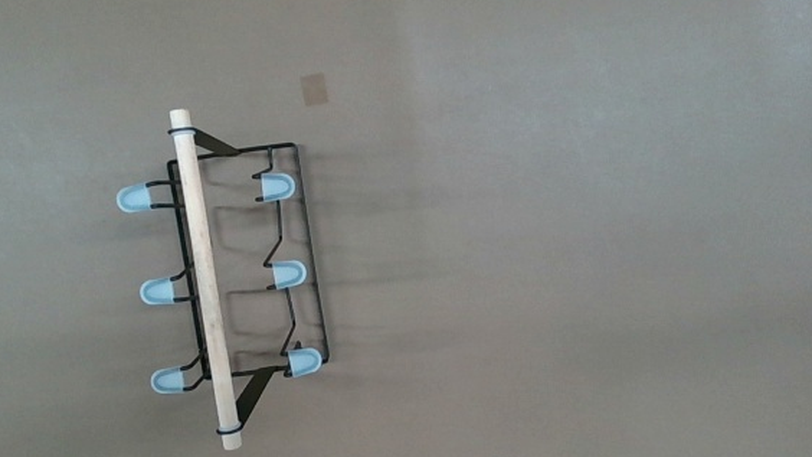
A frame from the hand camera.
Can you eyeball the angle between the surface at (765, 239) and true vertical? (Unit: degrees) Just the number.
90

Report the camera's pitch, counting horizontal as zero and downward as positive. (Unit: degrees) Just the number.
85

